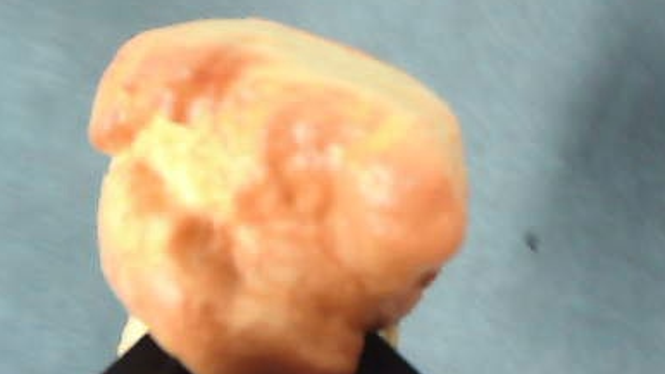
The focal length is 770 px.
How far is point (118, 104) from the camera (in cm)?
10.0
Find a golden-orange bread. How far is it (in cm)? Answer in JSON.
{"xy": [285, 195], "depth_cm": 9.0}
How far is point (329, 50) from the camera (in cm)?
11.2
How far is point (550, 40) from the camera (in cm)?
29.7
